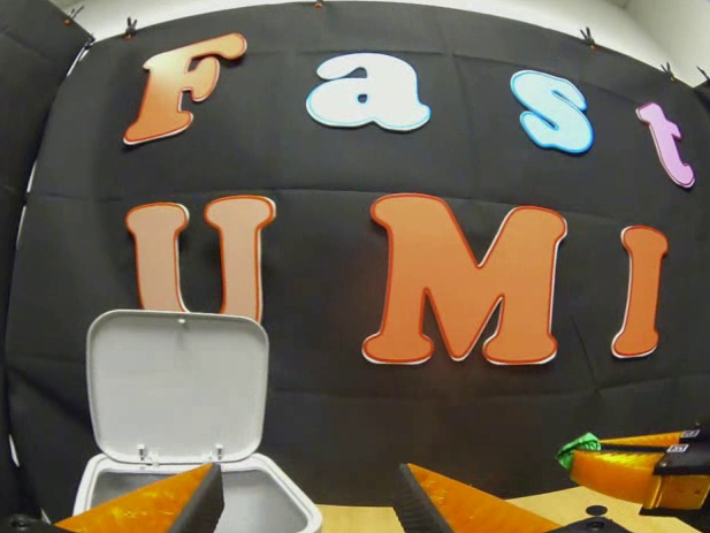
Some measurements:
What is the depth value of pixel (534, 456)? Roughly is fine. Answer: about 29 cm
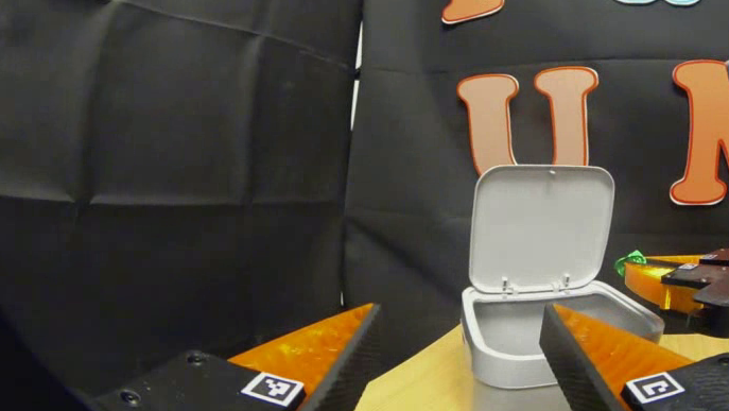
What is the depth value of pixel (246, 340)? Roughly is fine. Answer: about 39 cm
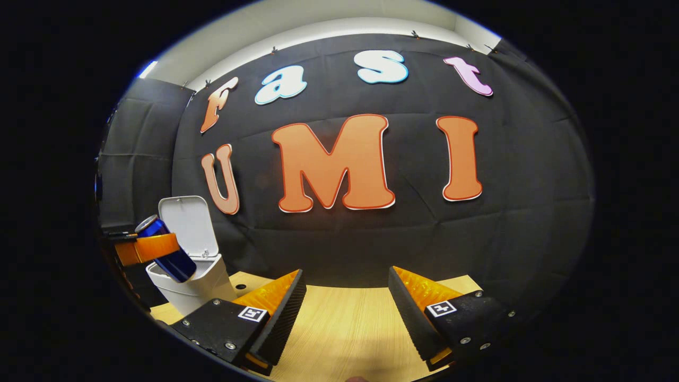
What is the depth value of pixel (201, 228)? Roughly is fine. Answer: about 34 cm
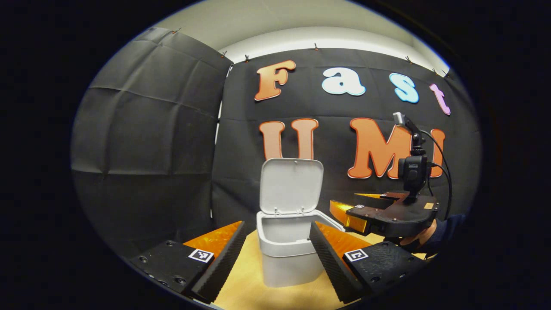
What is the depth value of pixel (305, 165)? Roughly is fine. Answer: about 19 cm
